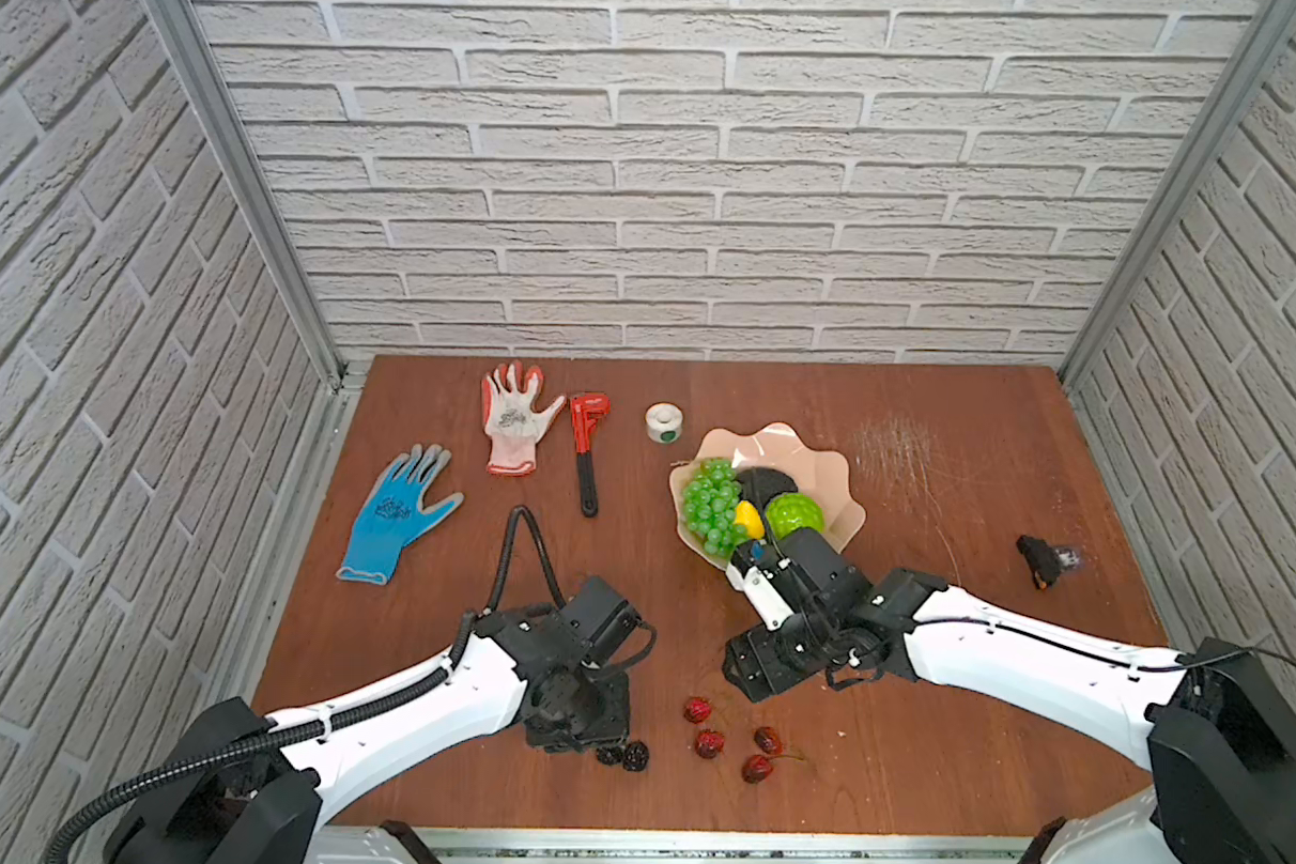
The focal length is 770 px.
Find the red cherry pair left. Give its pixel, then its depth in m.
(697, 710), 0.873 m
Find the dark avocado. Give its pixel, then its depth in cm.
(761, 484), 103.1 cm
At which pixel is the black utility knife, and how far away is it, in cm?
(1045, 561), 101.5 cm
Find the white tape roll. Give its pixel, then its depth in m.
(665, 421), 1.149 m
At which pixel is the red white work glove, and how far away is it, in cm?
(515, 418), 116.1 cm
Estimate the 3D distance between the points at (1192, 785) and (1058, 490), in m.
0.728
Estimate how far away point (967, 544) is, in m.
1.051
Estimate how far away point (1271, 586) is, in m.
0.868
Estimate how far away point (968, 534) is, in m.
1.060
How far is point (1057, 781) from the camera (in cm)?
85.3
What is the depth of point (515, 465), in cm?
110.4
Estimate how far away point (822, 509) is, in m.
1.029
